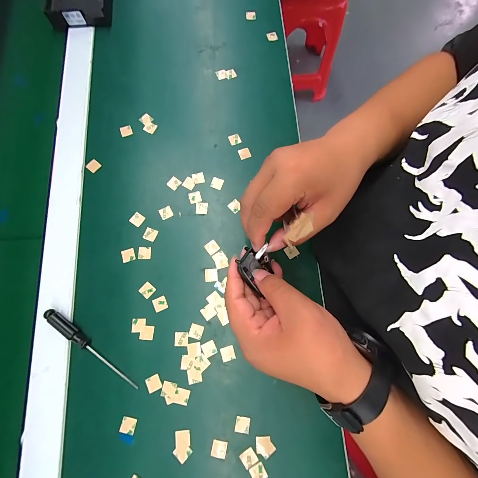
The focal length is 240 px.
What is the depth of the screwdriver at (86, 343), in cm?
27.2
